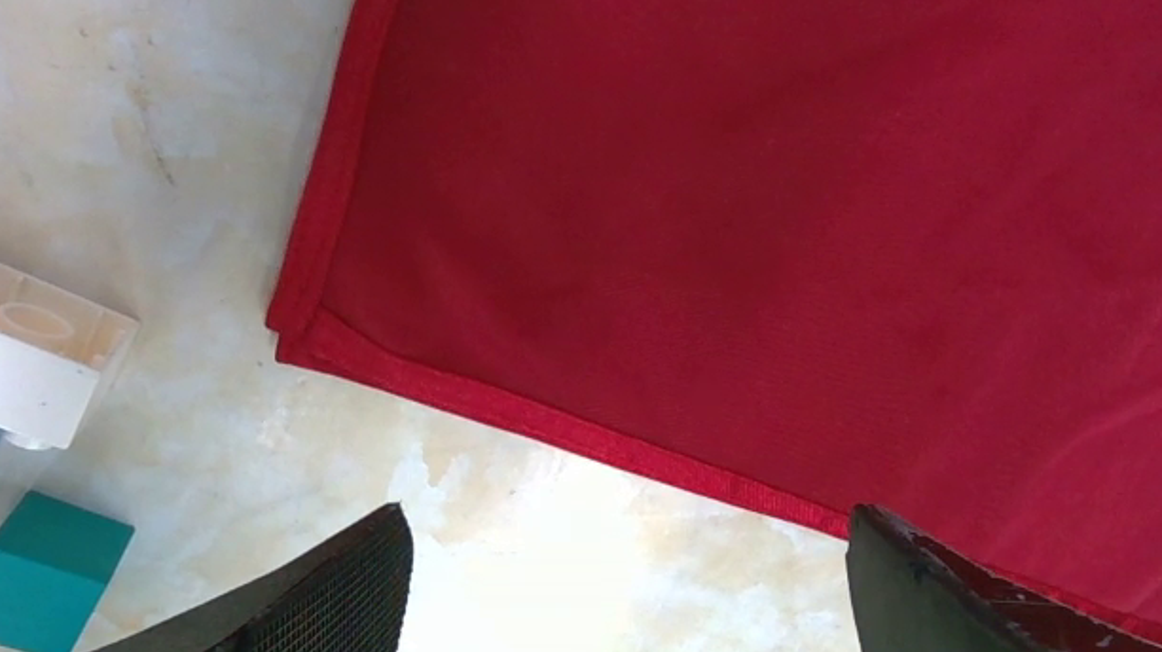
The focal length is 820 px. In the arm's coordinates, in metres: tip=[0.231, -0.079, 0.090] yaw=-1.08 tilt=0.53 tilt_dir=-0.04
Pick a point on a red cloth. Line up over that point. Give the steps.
Red cloth: pixel (925, 239)
Going straight down, the gripper lands at: (545, 377)
Error right in the image ~ 0.108 m
Error up in the image ~ 0.032 m
Image right, in the arm's axes = (cos(yaw), sin(yaw)) = (cos(-1.08), sin(-1.08)) = (0.471, -0.882)
Image up, in the arm's axes = (-sin(yaw), cos(yaw)) = (0.882, 0.471)
Move = error right * image right + error up * image up = 0.108 * (0.471, -0.882) + 0.032 * (0.882, 0.471) = (0.079, -0.080) m
Target = tip + move = (0.231, -0.079) + (0.079, -0.080) = (0.310, -0.159) m
Length of the move = sqrt(0.079**2 + (-0.080)**2) = 0.112 m
Lined up before moving (within 0.02 m)? 0.112 >= 0.02, so no
